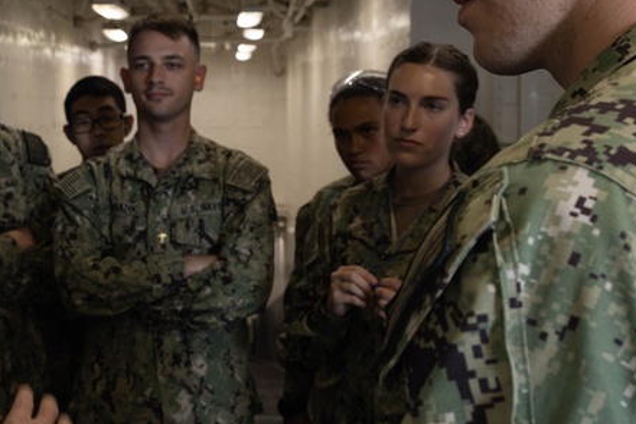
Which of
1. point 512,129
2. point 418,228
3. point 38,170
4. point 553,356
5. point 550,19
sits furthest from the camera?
point 512,129

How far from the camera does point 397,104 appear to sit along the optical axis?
2573 mm

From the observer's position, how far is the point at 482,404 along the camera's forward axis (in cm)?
82

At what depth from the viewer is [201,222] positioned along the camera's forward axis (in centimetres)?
268

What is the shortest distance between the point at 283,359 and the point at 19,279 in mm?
975

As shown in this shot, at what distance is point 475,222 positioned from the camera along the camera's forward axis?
84cm

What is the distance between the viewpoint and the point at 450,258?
85 centimetres

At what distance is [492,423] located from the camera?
2.67ft

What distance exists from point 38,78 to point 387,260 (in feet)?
22.4

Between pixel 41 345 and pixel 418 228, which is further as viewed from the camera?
pixel 41 345

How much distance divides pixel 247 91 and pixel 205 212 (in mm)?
14563

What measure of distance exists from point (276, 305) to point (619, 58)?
650cm

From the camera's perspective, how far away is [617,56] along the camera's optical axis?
3.12 ft

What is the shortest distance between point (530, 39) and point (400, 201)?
156cm

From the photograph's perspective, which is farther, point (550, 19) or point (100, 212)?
point (100, 212)

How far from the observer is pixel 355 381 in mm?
2266

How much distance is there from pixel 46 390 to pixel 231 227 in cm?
114

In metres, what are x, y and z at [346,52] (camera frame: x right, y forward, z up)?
(0.29, 8.58, 1.74)

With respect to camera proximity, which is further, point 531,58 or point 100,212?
point 100,212

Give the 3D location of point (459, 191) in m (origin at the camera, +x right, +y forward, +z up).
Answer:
(0.15, 0.92, 0.03)

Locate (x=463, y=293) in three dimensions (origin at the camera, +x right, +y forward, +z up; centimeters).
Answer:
(14, 84, -8)

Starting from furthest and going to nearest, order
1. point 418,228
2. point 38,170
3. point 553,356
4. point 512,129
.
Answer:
1. point 512,129
2. point 38,170
3. point 418,228
4. point 553,356

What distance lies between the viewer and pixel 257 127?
17.0 m
